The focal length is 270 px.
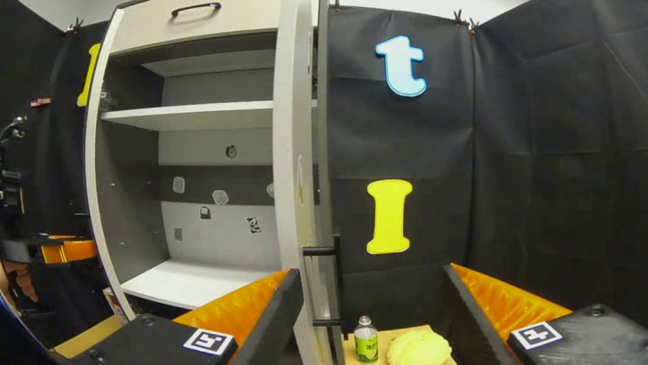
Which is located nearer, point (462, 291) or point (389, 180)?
point (462, 291)

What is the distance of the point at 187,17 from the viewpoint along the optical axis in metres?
0.334

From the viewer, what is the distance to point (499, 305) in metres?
0.080

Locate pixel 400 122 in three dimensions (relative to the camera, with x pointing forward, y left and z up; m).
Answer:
(0.791, -0.235, 0.207)

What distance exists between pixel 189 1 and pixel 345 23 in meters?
0.551

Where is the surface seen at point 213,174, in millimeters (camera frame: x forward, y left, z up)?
(624, 276, 16)

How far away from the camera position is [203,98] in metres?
0.579

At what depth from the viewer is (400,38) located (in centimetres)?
74.3

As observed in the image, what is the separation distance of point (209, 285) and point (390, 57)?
887 mm

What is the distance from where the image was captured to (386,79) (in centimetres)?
76.4

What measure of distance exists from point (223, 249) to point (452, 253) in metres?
0.764

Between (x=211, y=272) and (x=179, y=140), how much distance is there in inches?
14.78

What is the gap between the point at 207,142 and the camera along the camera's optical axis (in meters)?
0.609

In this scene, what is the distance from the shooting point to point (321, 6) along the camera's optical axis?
0.352 meters

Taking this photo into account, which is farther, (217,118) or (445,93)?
(445,93)

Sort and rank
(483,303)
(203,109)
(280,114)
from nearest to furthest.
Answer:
(483,303), (280,114), (203,109)

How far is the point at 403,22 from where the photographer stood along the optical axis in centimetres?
73.7

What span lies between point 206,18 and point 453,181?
87.2cm

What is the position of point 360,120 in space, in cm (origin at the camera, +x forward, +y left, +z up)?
(77.7, -10.7, 20.8)

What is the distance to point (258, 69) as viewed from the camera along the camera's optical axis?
0.580 meters

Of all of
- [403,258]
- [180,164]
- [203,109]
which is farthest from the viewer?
[403,258]

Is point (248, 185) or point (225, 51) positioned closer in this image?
point (225, 51)

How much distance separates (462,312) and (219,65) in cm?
63.5
